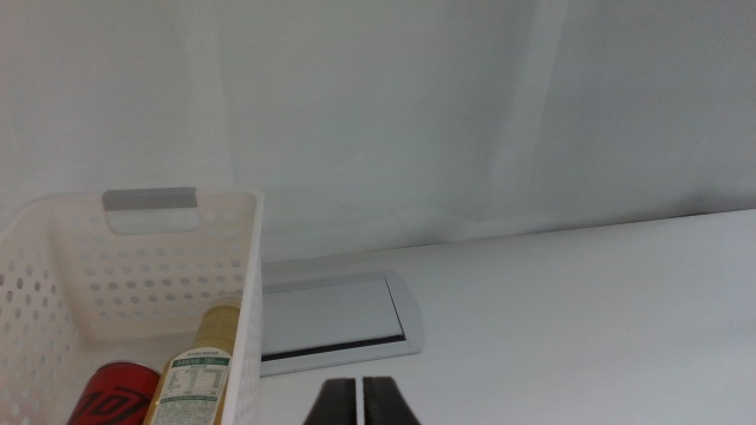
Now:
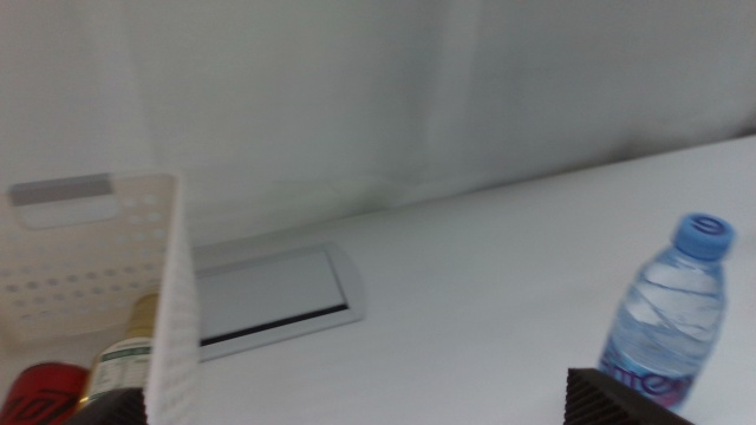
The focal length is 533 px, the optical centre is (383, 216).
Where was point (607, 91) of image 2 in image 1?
[681, 143]
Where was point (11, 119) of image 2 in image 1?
[110, 130]
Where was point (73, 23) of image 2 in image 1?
[178, 47]
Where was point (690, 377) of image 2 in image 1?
out of view
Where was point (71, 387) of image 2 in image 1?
[143, 388]
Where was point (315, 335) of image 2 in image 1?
[371, 362]
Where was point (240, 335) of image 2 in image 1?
[298, 354]
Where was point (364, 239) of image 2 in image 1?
[423, 270]
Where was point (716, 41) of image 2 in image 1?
out of view
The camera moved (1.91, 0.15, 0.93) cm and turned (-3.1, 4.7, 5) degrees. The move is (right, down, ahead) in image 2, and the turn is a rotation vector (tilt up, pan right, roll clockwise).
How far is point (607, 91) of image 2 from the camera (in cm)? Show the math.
Same point in image 1: (681, 143)
Lens distortion: small
With the camera's turn undone = (681, 143) rotated by (3.1, -4.7, -5) degrees = (620, 94)
Disparity in x = 620 - 607 = 13 px
Pixels from centre = 620 - 383 = 237 px
Depth = (focal length × move right - pixels from centre × move ahead) / disparity = (533 × 1.91 - 237 × 0.93) / 13 = (1018.03 - 220.41) / 13 = 797.62 / 13 = 61.4 cm
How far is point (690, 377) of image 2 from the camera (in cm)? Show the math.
Same point in image 1: out of view, so can't triangulate
Depth by eye ≈ 32.5 cm
